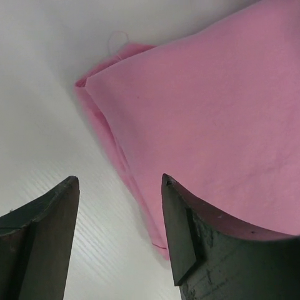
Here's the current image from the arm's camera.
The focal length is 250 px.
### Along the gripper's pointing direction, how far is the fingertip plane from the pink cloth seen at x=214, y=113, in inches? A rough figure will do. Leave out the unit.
3

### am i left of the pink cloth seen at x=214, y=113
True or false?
True.

